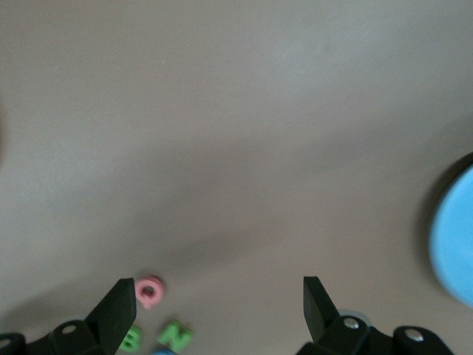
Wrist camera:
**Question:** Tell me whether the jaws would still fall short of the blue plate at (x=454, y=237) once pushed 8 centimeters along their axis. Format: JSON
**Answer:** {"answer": true}

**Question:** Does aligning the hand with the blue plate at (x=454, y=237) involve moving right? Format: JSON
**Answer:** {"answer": true}

